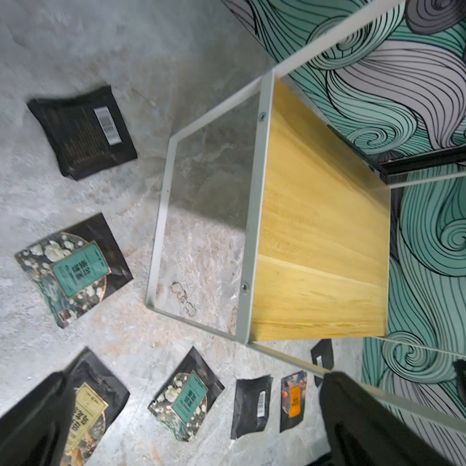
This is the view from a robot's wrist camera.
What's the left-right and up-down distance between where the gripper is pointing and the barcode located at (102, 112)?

Left by 10.3 centimeters and up by 7.4 centimeters

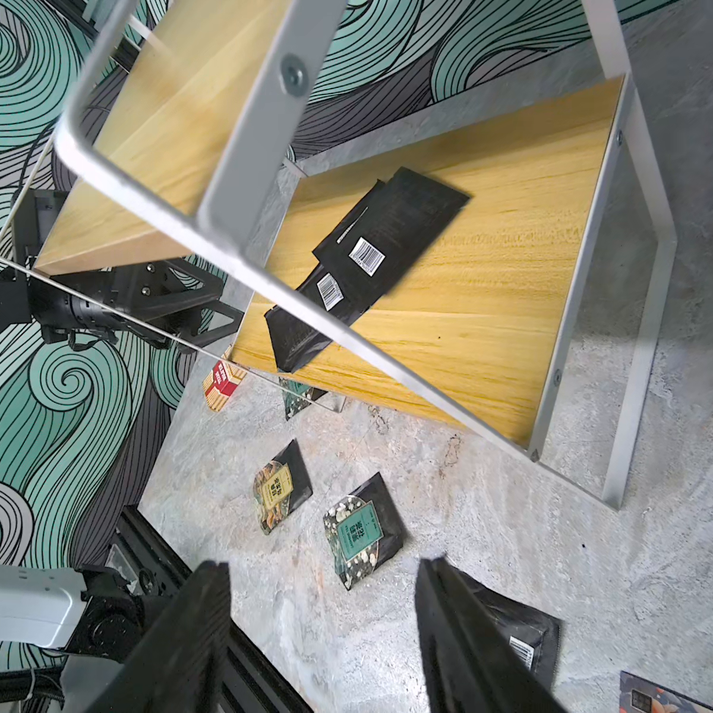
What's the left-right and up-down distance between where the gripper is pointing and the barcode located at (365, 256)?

Right by 3.5 centimeters and up by 1.6 centimeters

